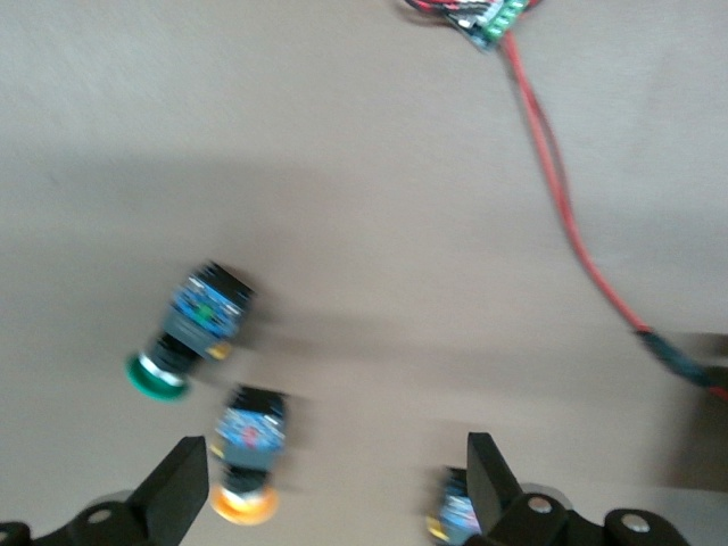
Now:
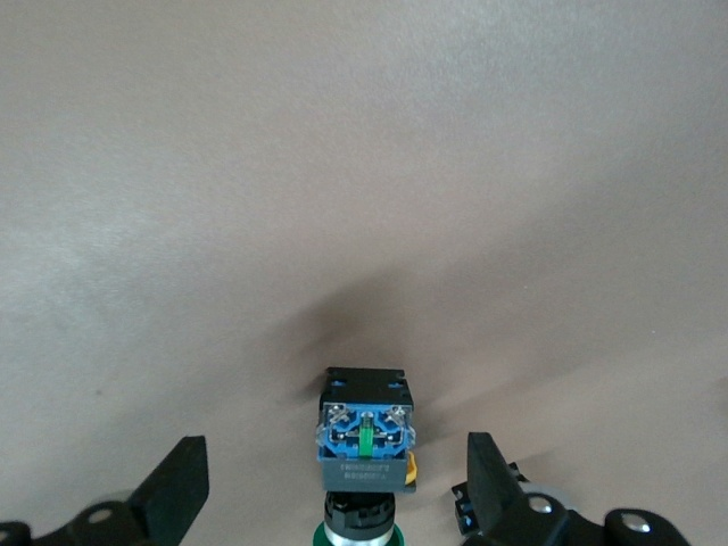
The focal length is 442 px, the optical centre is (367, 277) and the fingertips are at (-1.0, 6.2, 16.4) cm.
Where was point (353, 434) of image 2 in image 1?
[198, 305]
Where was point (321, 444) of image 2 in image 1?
[174, 298]
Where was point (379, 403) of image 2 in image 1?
[226, 297]
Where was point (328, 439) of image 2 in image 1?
[180, 297]
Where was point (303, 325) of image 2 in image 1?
[213, 227]
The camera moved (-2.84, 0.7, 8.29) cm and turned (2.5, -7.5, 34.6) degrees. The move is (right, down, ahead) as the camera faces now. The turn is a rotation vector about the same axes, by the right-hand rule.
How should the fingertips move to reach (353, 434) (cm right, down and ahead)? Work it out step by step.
Match in image 1: (198, 305)
Lens distortion: small
Corrected for the turn = (198, 305) rotated by (-2.5, 7.5, -34.6) degrees = (307, 394)
Disparity in x = 307 - 353 = -46 px
Pixels from centre = 307 - 367 = -60 px
Depth = (focal length * move right - pixels from centre * move ahead) / disparity = (442 * (-2.84) - (-60) * 8.29) / (-46) = (-1255.28 - (-497.4)) / (-46) = -757.88 / (-46) = 16.5 cm
Right of the camera = (x - centre x) * depth / focal length = (353 - 367) * 16.5 / 442 = -0.5 cm
Down from the camera = (y - centre y) * depth / focal length = (434 - 277) * 16.5 / 442 = 5.9 cm
Offset = (right, down, depth) - fingertips = (-0.5, 5.9, 16.5) - (-1.0, 6.2, 16.4) = (0.5, -0.3, 0.1) cm
Between the fingers? yes
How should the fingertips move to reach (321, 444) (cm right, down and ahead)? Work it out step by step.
Match in image 1: (174, 298)
Lens distortion: small
Corrected for the turn = (174, 298) rotated by (-2.5, 7.5, -34.6) degrees = (284, 401)
Disparity in y = 401 - 444 = -43 px
Pixels from centre = 401 - 277 = 124 px
Depth = (focal length * move down - pixels from centre * move ahead) / disparity = (442 * 0.7 - 124 * 8.29) / (-43) = (309.4 - 1027.96) / (-43) = -718.56 / (-43) = 16.7 cm
Right of the camera = (x - centre x) * depth / focal length = (321 - 367) * 16.7 / 442 = -1.7 cm
Down from the camera = (y - centre y) * depth / focal length = (444 - 277) * 16.7 / 442 = 6.3 cm
Offset = (right, down, depth) - fingertips = (-1.7, 6.3, 16.7) - (-1.0, 6.2, 16.4) = (-0.7, 0.1, 0.3) cm
Between the fingers? yes
